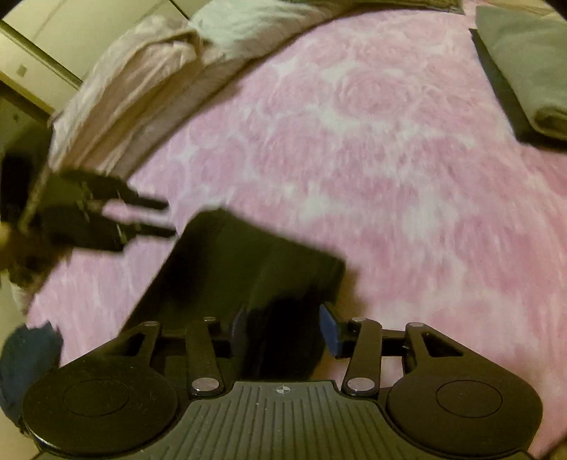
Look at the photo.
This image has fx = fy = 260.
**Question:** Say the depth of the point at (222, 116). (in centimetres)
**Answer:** 45

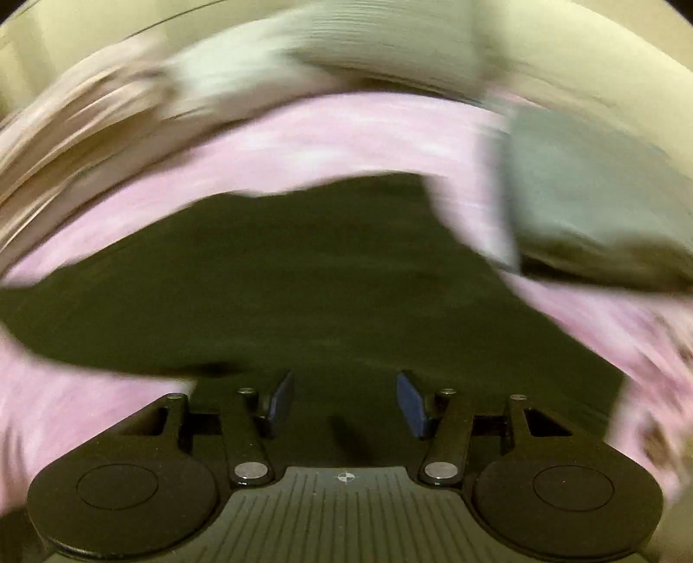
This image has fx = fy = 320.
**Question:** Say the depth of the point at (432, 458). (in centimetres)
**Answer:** 6

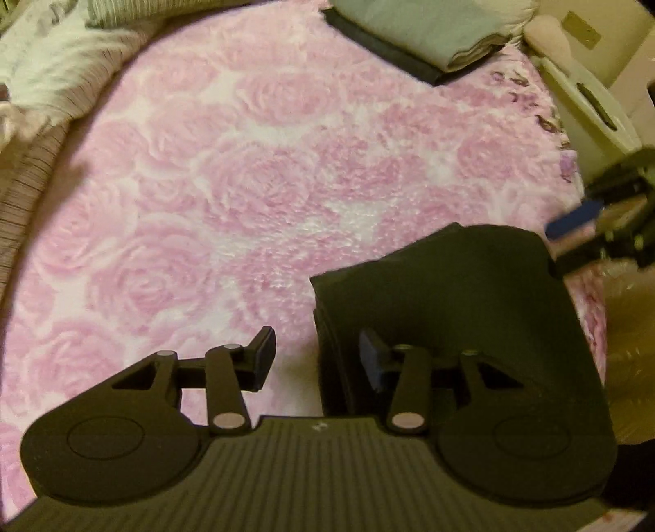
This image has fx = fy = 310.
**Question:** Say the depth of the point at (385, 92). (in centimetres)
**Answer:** 42

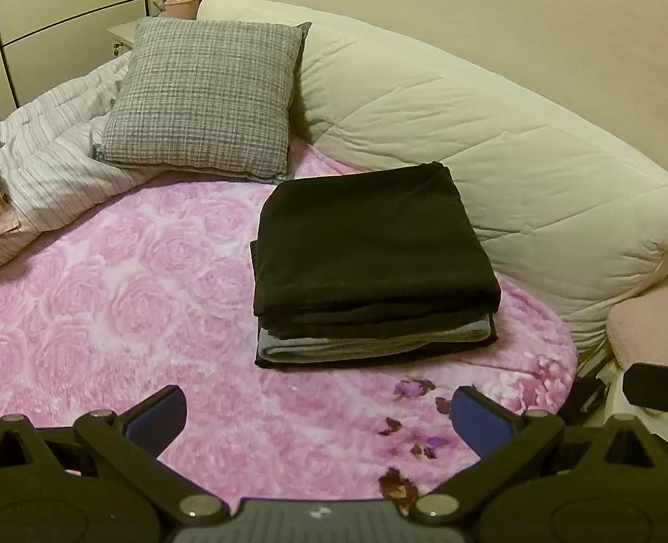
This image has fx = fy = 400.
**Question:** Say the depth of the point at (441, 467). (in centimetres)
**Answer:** 40

